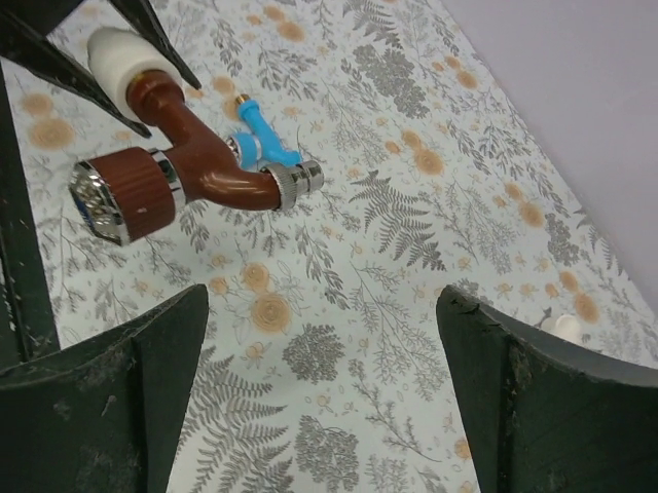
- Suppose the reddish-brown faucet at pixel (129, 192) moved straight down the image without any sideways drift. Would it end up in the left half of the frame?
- Yes
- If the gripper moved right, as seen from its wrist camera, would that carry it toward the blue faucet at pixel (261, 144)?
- No
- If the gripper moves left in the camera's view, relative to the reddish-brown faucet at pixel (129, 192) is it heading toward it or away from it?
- Toward it
